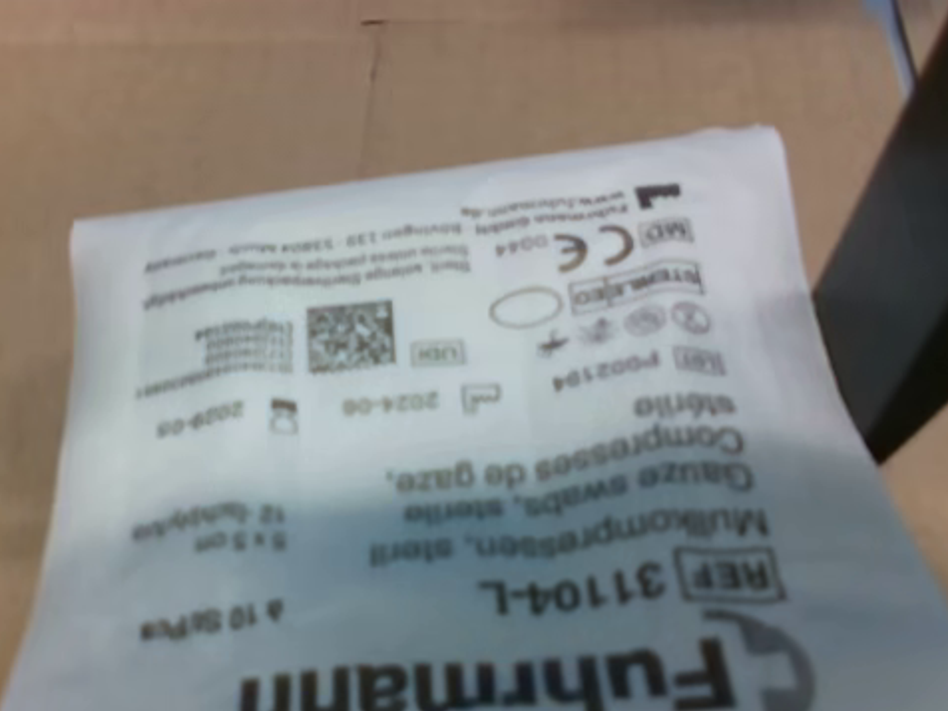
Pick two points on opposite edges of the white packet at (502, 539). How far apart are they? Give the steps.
Actual size: about 6.6 cm
Edge pixels: (49, 544), (905, 536)
Size in pixels = sqrt((905 - 49)^2 + (544 - 536)^2) = 856 px
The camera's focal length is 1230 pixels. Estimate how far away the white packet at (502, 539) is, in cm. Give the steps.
Depth = focal length * actual size / size in pixels = 1230 * 6.6 / 856 = 9.5 cm
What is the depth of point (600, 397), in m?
0.101
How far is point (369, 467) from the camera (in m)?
0.098
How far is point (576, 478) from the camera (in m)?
0.096
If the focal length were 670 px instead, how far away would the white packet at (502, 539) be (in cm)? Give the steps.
Depth = focal length * actual size / size in pixels = 670 * 6.6 / 856 = 5.2 cm
